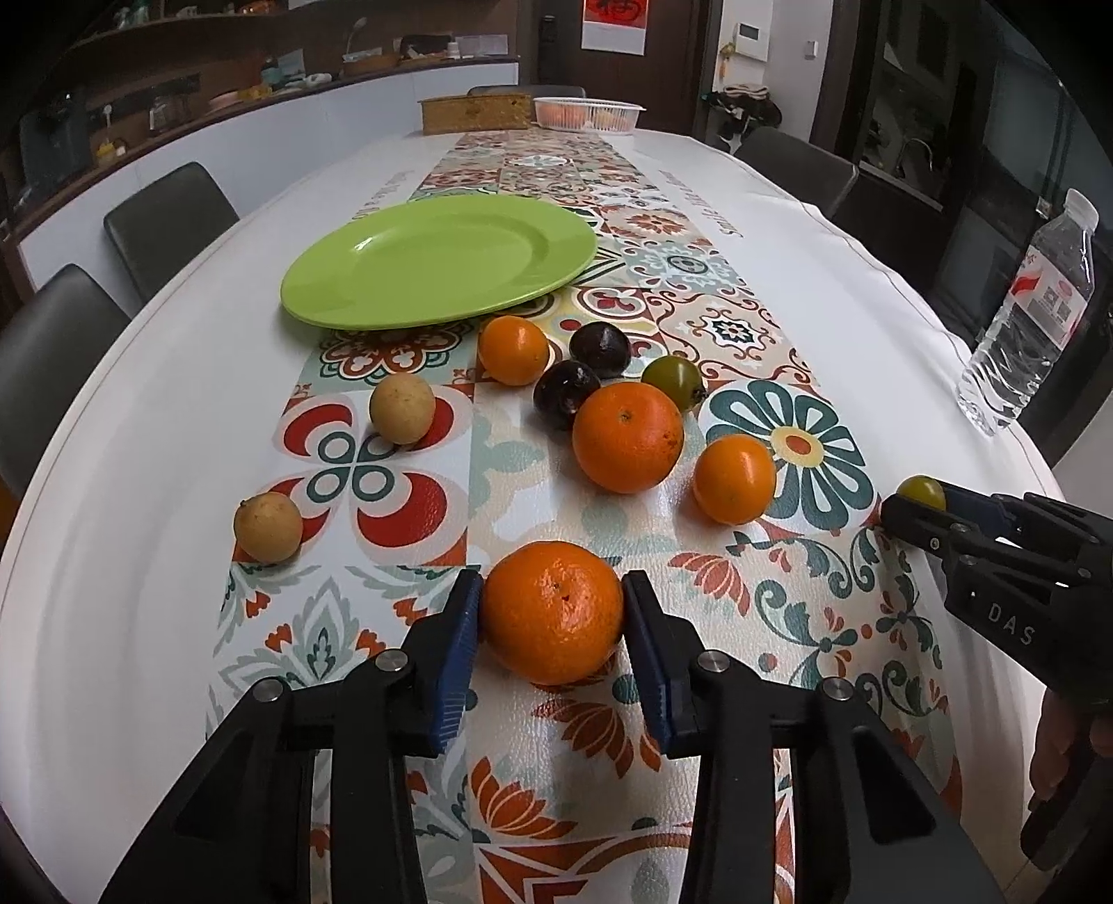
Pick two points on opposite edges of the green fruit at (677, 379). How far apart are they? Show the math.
Physical size ≈ 2.6 cm
Edges: (653, 361), (701, 398)
Size in pixels = √((701 − 653)² + (398 − 361)²) = 61 px
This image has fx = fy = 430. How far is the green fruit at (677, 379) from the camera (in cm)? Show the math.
Depth = focal length × physical size ÷ size in pixels = 430 × 2.6 ÷ 61 = 18.3 cm
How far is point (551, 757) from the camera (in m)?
0.106
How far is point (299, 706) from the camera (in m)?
0.063
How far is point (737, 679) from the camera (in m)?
0.068
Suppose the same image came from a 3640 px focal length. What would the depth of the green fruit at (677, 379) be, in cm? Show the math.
Depth = focal length × physical size ÷ size in pixels = 3640 × 2.6 ÷ 61 = 155.1 cm
